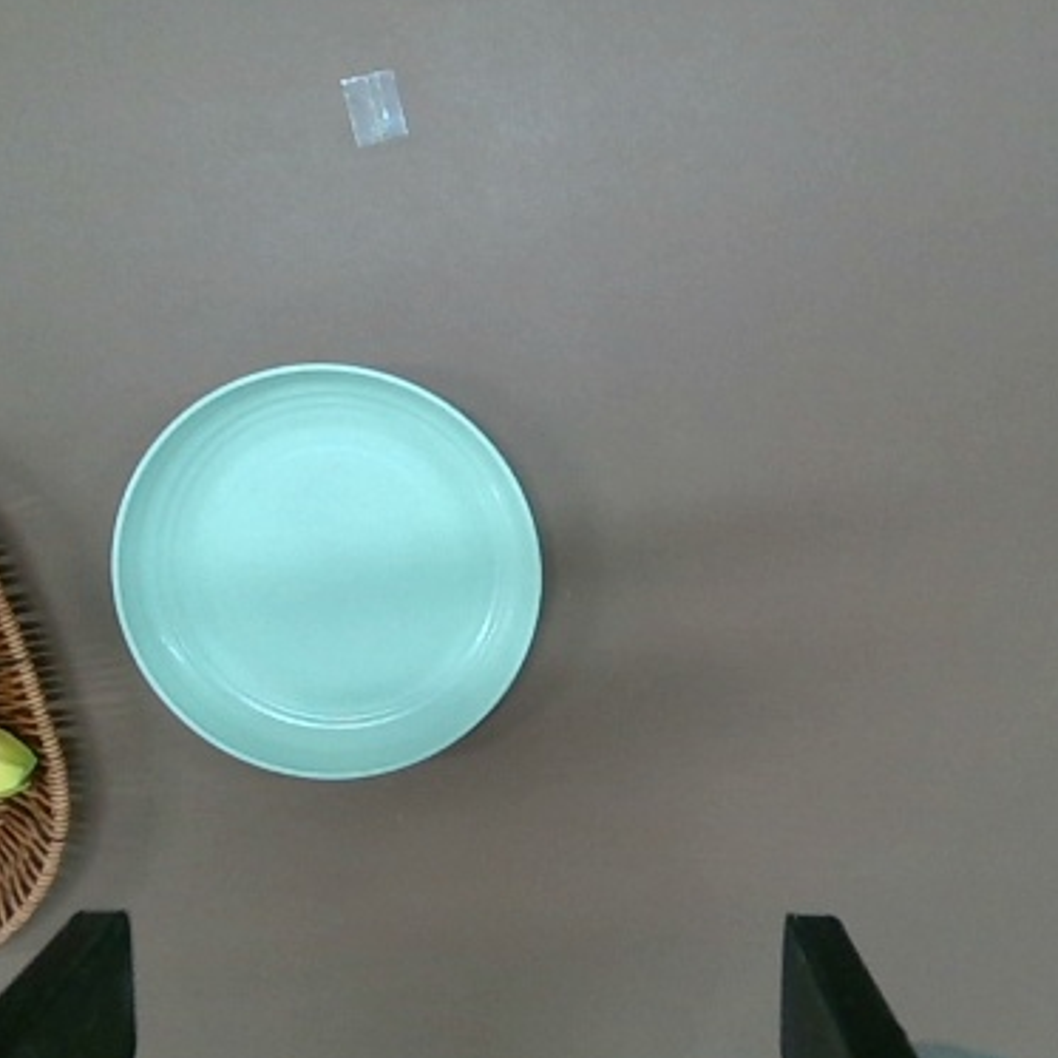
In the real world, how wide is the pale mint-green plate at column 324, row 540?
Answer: 198 mm.
